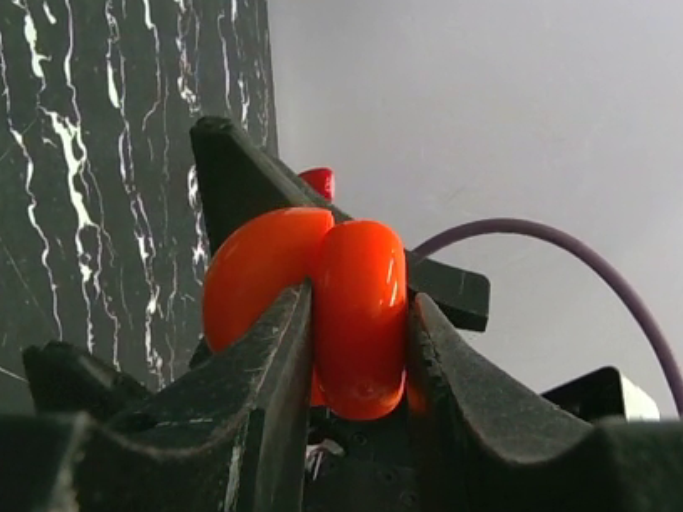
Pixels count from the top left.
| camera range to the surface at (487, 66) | 70.4 centimetres |
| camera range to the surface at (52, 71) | 32.5 centimetres |
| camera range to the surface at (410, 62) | 71.6 centimetres |
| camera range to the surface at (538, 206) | 73.9 centimetres |
